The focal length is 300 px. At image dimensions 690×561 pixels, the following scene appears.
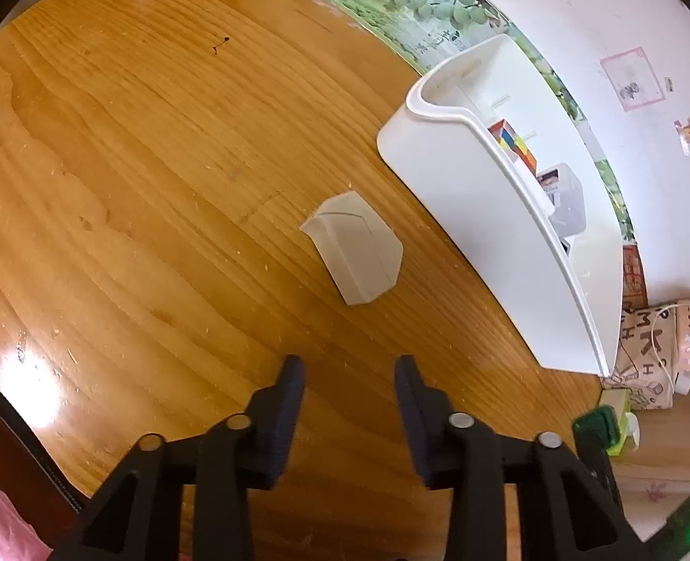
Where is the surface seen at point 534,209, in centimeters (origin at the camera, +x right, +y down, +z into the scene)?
(11.0, -4.2, 14.8)

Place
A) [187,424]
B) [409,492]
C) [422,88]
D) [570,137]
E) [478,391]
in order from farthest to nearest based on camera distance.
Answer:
1. [570,137]
2. [478,391]
3. [409,492]
4. [422,88]
5. [187,424]

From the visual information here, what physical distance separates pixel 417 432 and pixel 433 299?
0.140 m

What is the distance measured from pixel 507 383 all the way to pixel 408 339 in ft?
0.428

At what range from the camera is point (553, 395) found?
0.284m

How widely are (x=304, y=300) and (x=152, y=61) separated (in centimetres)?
20.2

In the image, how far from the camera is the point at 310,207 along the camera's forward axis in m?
0.177

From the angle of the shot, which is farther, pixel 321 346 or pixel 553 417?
pixel 553 417

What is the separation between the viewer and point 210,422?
13.3 cm

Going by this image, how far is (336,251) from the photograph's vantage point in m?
0.155

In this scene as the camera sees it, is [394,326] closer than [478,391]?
Yes

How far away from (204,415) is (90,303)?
0.084 metres

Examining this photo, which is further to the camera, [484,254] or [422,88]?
[484,254]

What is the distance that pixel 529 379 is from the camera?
0.848 feet

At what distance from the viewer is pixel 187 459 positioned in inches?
2.39

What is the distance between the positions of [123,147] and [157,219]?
5.5 centimetres

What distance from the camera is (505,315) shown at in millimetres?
248

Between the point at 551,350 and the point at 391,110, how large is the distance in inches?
10.27

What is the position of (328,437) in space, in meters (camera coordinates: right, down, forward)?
(-0.010, 0.091, 0.160)

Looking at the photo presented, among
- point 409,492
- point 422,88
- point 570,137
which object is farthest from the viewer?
point 570,137

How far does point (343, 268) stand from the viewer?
0.158 metres

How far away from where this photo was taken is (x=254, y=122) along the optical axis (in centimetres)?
16.8

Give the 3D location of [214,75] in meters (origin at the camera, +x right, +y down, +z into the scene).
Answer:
(-0.089, -0.141, 0.159)
